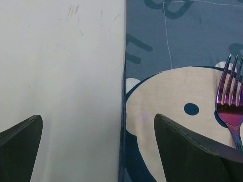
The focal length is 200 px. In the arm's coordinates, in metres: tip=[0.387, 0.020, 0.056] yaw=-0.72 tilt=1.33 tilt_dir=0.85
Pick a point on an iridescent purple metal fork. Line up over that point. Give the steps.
Iridescent purple metal fork: at (232, 102)
Spot straight below the gripper: (97, 133)
Offset right in the image ≈ 0.134 m
Offset up in the image ≈ 0.030 m
Image right, in the arm's axes = (cos(yaw), sin(yaw)) = (cos(-0.72), sin(-0.72)) = (0.752, -0.659)
Image up, in the arm's axes = (-sin(yaw), cos(yaw)) = (0.659, 0.752)
Move = offset right × image right + offset up × image up = 0.134 × (0.752, -0.659) + 0.030 × (0.659, 0.752) = (0.121, -0.066) m
Goal = tip + move = (0.387, 0.020) + (0.121, -0.066) = (0.508, -0.046) m
Length of the move = √(0.121² + (-0.066)²) = 0.138 m
Lined up before the move (within 0.02 m)? 0.138 ≥ 0.02, so no
